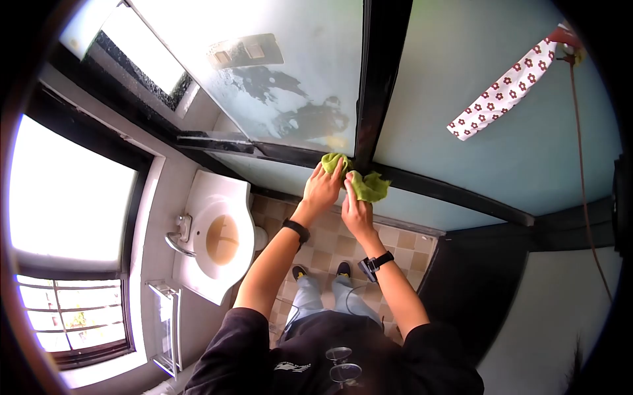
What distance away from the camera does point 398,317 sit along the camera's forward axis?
0.377 m

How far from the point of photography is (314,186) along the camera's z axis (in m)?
0.521

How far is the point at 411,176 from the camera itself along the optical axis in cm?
53.2

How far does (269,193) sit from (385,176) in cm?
113.0

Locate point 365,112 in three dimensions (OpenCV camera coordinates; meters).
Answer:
(0.080, -0.165, 0.324)

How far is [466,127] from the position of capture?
0.811ft

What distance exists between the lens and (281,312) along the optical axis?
1432 mm

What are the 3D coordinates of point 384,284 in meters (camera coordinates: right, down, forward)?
(0.155, 0.188, 0.444)

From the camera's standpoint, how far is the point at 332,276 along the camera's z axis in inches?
55.83

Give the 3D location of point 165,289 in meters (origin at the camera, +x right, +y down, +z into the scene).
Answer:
(-0.756, 0.412, 0.713)

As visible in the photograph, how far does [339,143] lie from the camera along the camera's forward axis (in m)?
0.504

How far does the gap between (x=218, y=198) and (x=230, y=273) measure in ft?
1.220

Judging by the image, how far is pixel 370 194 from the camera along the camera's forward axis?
1.579 feet

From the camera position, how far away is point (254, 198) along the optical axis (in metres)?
1.597
